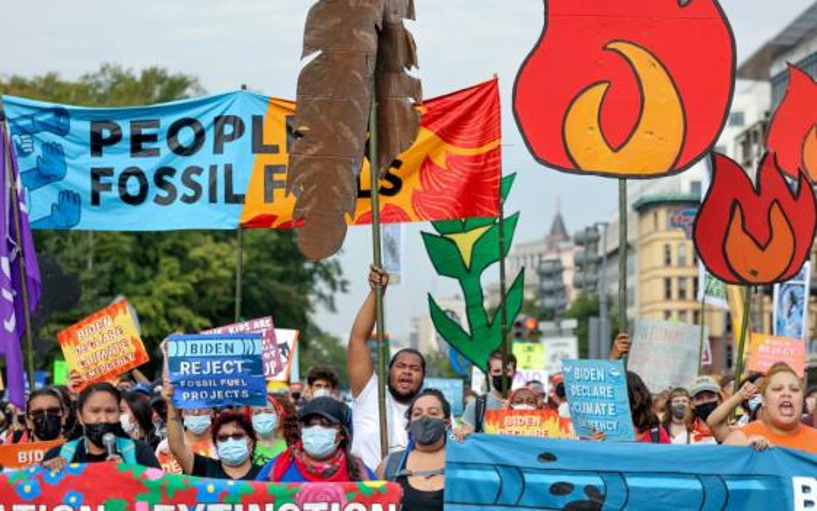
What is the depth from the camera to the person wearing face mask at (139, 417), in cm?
1126.6
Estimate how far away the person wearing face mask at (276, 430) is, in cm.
1061.7
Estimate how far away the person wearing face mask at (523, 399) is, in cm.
1198.4
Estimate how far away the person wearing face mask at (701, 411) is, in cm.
1089.5
